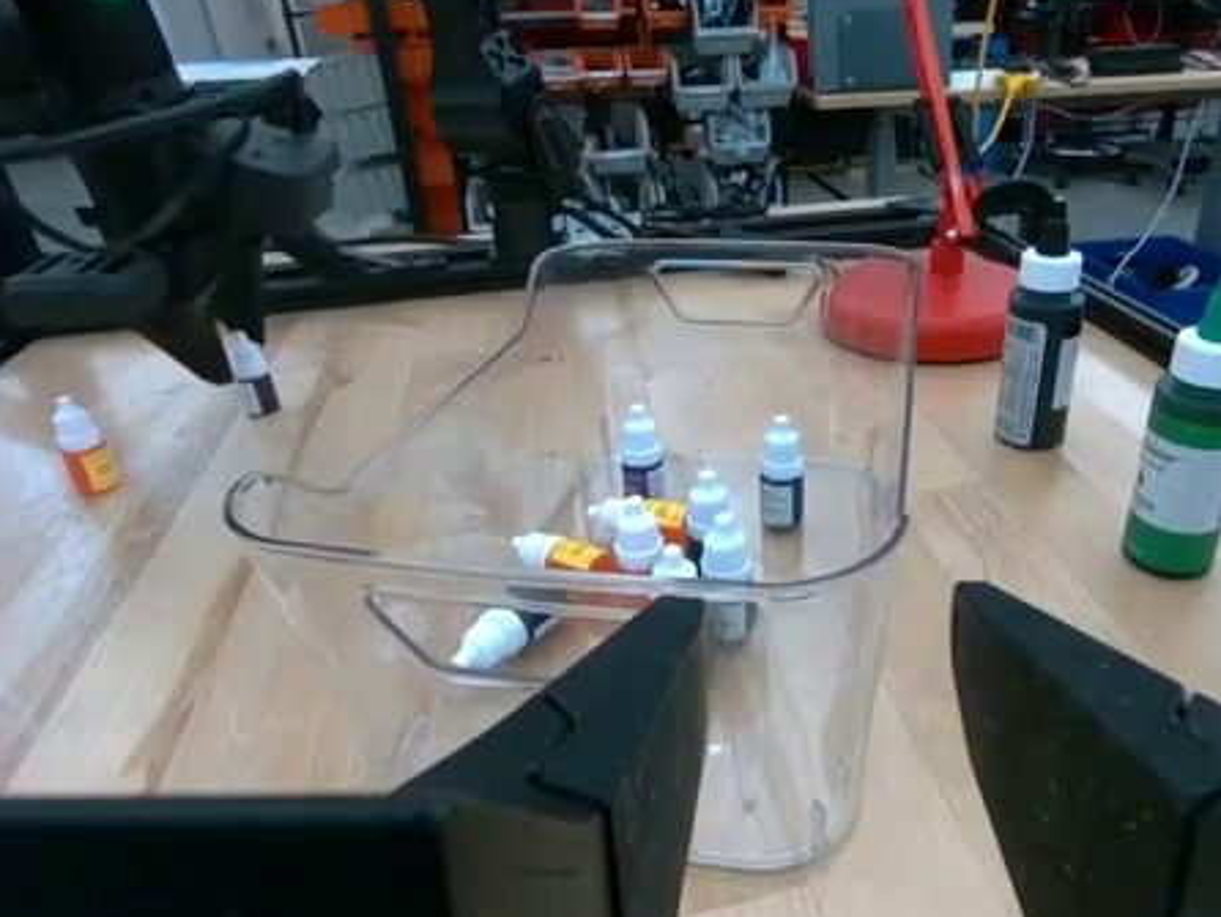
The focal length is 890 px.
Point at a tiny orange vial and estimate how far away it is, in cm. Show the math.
Location: (78, 447)
Opposite edges: (58, 398), (103, 495)
Size in the image = √((103 − 58)² + (495 − 398)²) = 107 px
Physical size ≈ 5.0 cm
Distance = focal length × physical size ÷ size in the image = 890 × 5.0 ÷ 107 = 41.6 cm
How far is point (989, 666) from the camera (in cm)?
9.2
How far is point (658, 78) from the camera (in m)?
1.785
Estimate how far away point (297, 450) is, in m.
0.472
